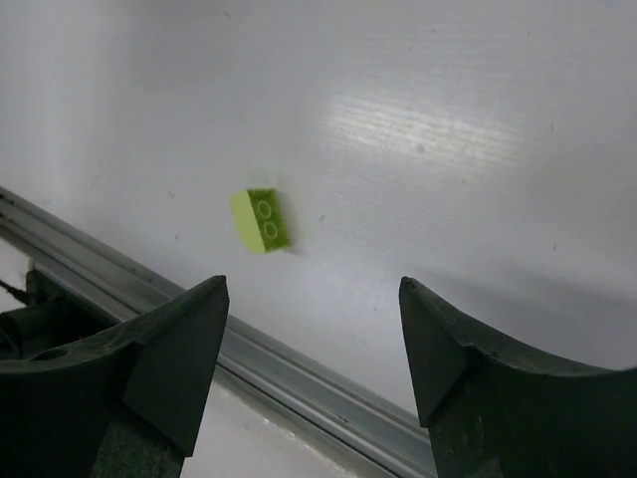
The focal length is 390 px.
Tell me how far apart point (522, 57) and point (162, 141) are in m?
0.296

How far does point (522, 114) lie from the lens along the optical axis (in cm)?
20.7

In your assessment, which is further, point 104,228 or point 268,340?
point 104,228

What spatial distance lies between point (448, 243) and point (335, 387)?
0.143 meters

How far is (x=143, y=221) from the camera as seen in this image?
0.387m

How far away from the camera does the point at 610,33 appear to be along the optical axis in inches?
7.25

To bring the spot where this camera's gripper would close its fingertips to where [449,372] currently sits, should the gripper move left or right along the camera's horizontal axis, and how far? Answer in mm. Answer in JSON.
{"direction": "right", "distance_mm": 33}

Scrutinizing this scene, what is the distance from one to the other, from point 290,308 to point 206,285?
17.7 cm

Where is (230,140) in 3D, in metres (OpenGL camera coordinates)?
(-0.078, 0.077, -0.315)

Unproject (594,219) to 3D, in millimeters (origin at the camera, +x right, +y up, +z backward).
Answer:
(136, 8, -196)

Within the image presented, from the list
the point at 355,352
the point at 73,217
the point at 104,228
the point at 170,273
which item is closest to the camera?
the point at 355,352

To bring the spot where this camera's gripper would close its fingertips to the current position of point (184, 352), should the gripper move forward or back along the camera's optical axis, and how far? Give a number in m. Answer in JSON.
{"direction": "back", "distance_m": 0.043}

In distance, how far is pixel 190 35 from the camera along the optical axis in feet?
1.060

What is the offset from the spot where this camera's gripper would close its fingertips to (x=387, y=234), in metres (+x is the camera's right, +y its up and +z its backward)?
(0.045, 0.020, -0.106)

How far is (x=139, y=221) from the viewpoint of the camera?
1.279ft

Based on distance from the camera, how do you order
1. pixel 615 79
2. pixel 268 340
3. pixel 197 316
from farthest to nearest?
pixel 268 340 → pixel 615 79 → pixel 197 316

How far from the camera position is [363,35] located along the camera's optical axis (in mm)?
247

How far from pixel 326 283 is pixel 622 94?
0.201m

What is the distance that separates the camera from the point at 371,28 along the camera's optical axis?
244 mm

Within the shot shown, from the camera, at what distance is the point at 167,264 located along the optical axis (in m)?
0.375

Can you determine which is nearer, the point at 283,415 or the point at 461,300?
the point at 461,300

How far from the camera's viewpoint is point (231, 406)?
1.132 ft

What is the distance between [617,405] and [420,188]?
20.6 cm

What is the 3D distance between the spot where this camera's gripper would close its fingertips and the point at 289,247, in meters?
0.150

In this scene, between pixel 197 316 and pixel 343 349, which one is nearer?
pixel 197 316

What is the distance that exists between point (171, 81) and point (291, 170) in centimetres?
15.1

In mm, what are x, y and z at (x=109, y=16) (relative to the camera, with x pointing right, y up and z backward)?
(-211, 213, -375)
